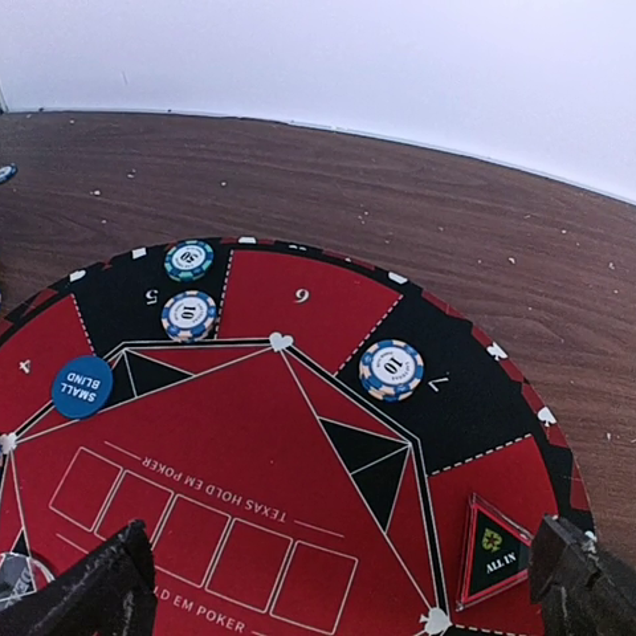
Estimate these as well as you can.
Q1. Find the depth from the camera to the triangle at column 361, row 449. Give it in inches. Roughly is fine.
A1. 10 in

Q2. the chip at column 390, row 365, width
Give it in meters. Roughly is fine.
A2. 0.04 m

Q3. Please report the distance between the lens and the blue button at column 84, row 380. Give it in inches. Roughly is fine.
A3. 11 in

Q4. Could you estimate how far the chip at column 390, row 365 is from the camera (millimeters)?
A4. 288 mm

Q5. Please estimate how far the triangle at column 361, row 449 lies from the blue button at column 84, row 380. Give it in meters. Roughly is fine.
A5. 0.19 m

